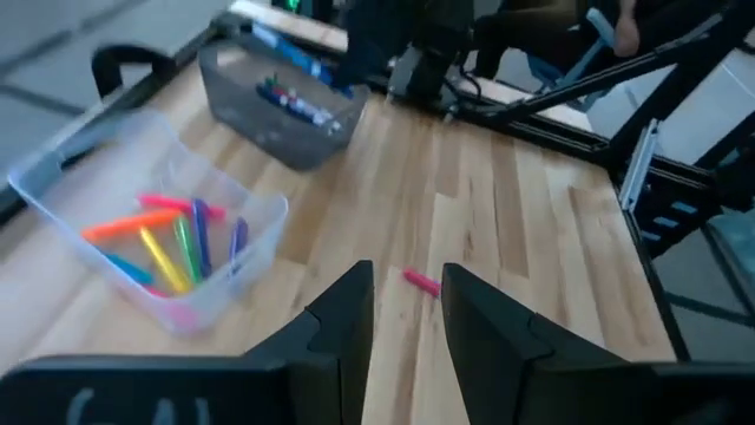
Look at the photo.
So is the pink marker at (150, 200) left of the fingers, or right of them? From what I can see, left.
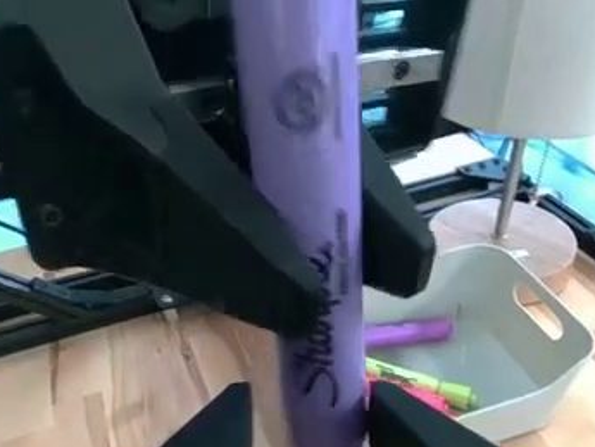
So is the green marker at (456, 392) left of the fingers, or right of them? From what I can see, right.
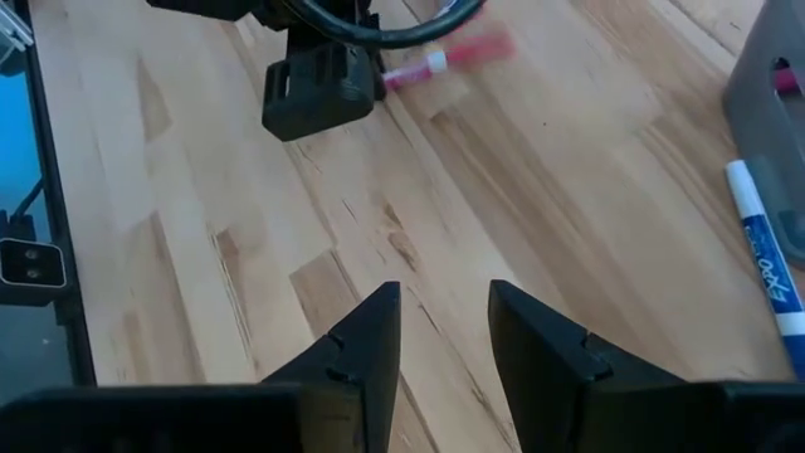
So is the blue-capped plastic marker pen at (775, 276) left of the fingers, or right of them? From what I can see, right.
